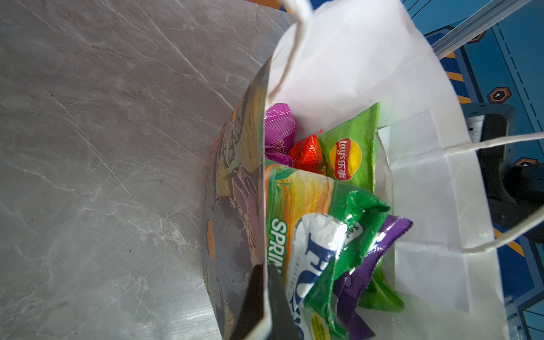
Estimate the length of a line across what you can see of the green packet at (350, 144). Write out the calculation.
True size ≈ 6.0 cm
Endpoints: (320, 142), (375, 146)
Size in pixels = √((375 − 320)² + (146 − 142)²) = 55 px
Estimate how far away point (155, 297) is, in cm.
27.2
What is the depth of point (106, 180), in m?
0.28
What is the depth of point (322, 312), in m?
0.11
